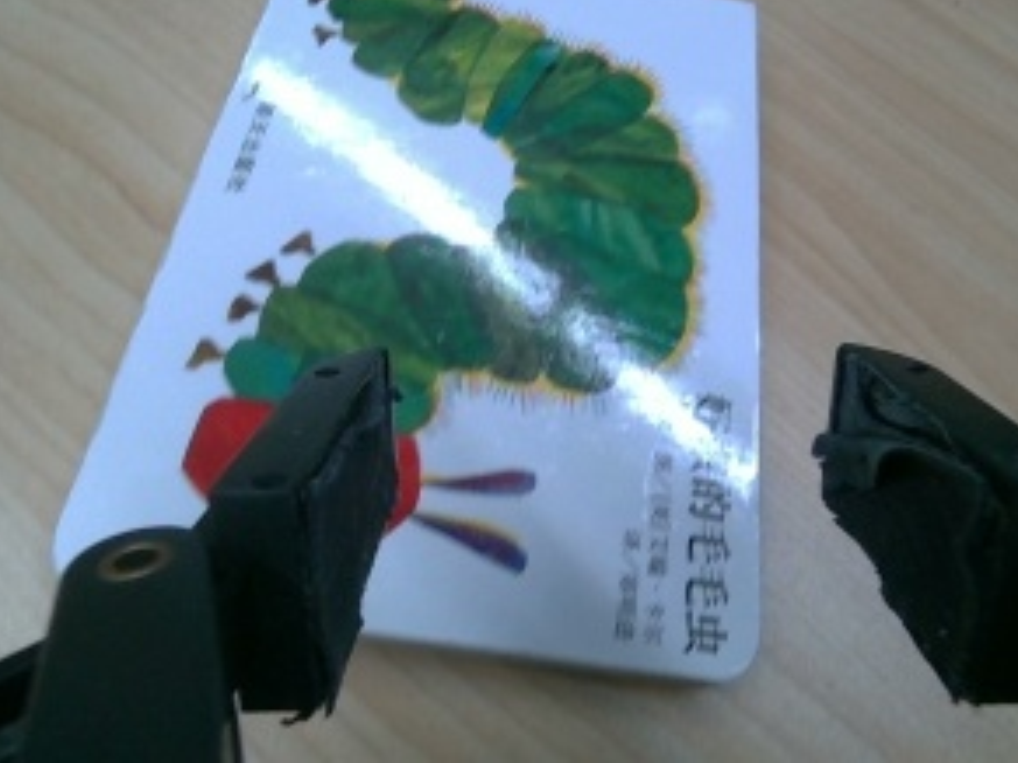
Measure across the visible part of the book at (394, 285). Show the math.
True span ≈ 13.0 cm
Edges: (172, 241), (755, 357)
Span in the image = sqrt((755 - 172)^2 + (357 - 241)^2) = 594 px
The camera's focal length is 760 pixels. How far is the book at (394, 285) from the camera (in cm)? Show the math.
Distance from the camera = focal length * true span / span in the image = 760 * 13.0 / 594 = 16.6 cm
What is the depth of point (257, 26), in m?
0.205
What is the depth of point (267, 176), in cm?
17.5
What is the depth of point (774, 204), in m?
0.202
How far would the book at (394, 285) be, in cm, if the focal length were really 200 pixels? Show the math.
Distance from the camera = focal length * true span / span in the image = 200 * 13.0 / 594 = 4.4 cm
